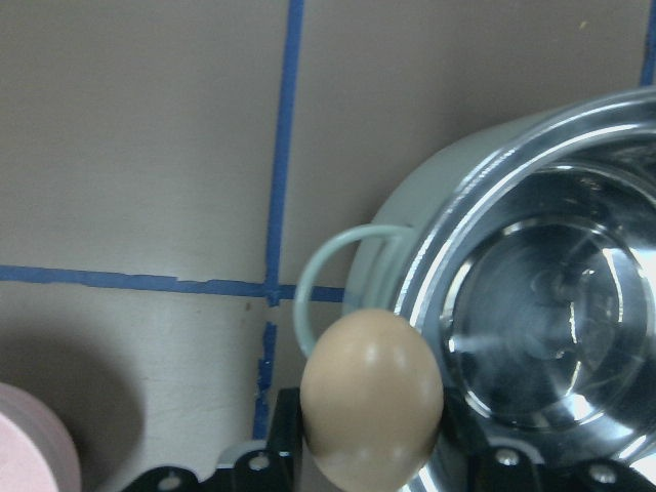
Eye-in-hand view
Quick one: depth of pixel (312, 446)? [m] 0.138 m
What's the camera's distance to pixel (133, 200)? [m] 0.310 m
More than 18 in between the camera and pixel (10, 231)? no
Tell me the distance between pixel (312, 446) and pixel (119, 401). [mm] 231 mm
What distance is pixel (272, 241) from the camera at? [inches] 12.5 in
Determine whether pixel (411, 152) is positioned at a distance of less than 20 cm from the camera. no
